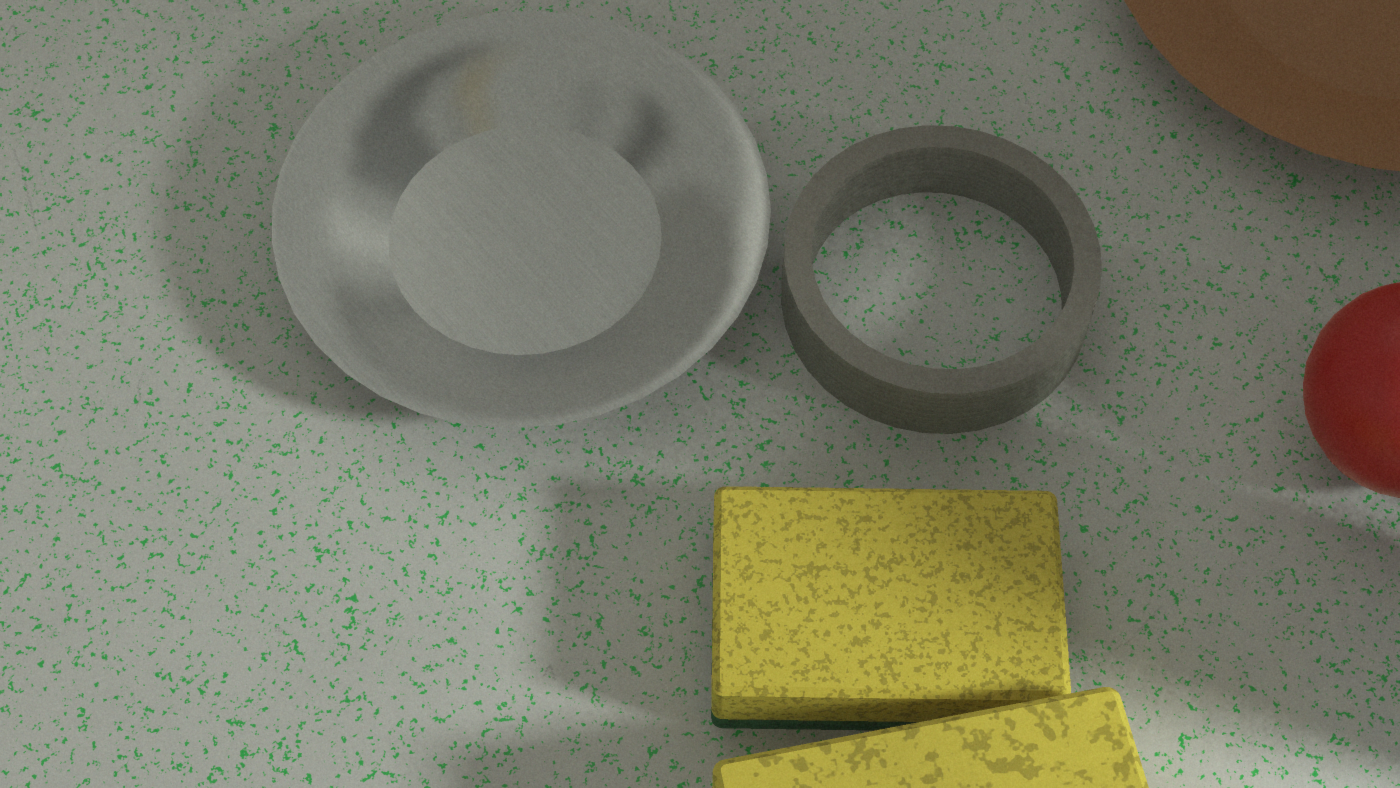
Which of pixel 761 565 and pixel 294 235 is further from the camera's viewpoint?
pixel 294 235

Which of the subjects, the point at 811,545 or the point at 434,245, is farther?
the point at 434,245

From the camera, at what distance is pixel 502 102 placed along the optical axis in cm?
67.8

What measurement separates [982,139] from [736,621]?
17.3cm

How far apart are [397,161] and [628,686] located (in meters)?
0.183

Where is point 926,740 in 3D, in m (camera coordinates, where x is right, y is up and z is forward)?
(0.056, -0.086, 0.544)

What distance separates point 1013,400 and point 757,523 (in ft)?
0.289

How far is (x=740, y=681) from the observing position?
566 millimetres

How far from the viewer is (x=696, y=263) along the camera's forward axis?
64.6 cm

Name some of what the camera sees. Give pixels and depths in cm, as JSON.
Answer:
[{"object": "plate", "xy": [521, 219], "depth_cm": 66.2}]

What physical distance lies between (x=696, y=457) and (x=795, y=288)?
0.184ft

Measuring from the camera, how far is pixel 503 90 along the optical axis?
2.225 ft

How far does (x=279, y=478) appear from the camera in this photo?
0.624m

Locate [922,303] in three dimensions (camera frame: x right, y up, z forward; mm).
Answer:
(66, 27, 653)

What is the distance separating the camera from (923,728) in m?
0.546

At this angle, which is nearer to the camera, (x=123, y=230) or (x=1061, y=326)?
(x=1061, y=326)

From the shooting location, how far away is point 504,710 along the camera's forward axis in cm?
59.0

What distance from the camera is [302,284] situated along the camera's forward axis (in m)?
0.633
